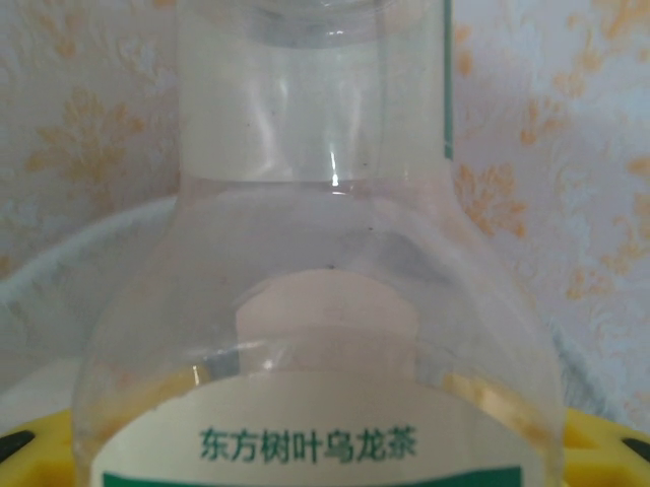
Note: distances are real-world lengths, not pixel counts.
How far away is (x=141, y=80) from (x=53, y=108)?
0.141ft

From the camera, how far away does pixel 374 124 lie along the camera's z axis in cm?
20.5

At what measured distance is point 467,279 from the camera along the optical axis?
0.211m

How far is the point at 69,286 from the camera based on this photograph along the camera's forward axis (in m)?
0.150

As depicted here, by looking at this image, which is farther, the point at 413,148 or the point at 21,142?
the point at 413,148

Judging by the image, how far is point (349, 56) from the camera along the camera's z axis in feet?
0.618

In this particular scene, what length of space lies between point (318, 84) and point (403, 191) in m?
0.073

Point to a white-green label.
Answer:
(316, 305)

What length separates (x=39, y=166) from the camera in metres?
0.182

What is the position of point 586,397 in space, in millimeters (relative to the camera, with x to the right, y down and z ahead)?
(170, 97, 252)

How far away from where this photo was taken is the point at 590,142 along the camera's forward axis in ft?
0.597

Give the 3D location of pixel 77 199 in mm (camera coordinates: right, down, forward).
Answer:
(-128, -24, 210)

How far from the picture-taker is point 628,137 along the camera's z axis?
17.2 cm

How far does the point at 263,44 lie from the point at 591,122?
0.154 m

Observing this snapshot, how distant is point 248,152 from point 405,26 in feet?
0.320

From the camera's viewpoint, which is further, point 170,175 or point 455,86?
point 170,175

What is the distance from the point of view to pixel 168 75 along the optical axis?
20.6 centimetres

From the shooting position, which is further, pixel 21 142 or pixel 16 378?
pixel 21 142
